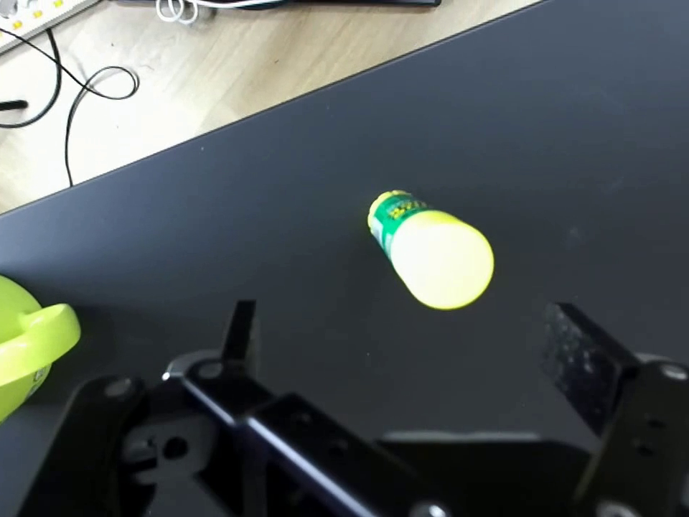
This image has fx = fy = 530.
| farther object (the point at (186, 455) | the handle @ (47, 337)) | the handle @ (47, 337) |
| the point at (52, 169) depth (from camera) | 100 cm |
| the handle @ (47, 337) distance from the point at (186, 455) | 15 cm |
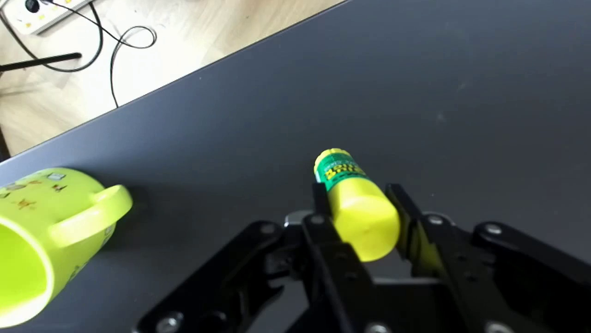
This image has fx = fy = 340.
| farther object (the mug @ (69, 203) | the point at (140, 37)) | the point at (140, 37) |
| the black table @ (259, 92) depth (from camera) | 28 cm |
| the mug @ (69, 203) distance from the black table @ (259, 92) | 17 cm |
